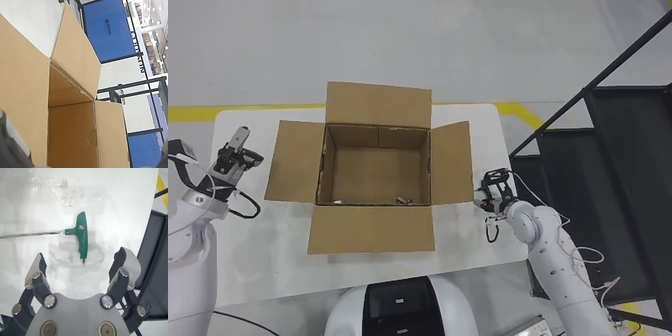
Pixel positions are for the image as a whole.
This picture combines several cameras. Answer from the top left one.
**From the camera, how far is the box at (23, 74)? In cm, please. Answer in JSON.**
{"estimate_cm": 22.8}

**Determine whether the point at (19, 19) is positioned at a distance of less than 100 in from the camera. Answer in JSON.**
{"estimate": true}

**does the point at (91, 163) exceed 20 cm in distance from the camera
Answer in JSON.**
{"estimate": true}

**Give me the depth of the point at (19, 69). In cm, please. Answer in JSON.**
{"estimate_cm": 22.3}

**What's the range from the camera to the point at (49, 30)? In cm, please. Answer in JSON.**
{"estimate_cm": 228.9}

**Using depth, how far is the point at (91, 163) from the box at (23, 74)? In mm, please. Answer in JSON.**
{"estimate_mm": 379}

